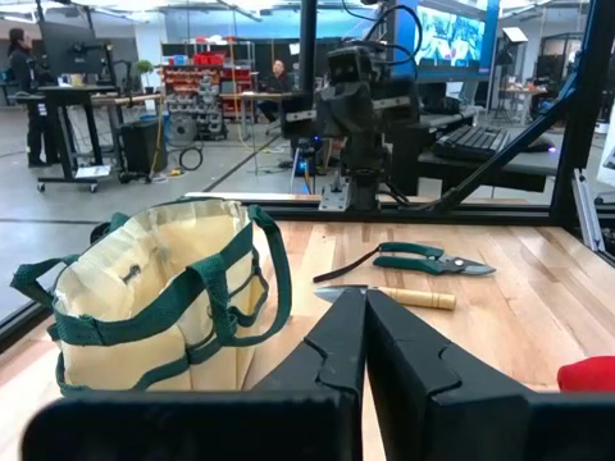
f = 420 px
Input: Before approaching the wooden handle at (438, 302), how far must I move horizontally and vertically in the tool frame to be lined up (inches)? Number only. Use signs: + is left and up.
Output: [-4.8, -7.5]
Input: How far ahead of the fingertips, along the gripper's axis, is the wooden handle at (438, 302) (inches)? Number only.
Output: 13.5
